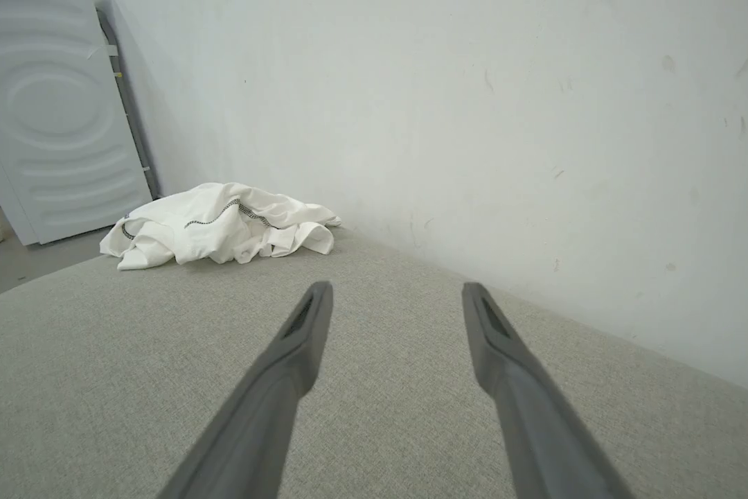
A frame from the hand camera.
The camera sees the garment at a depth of 404 mm.
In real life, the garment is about 299 mm long.
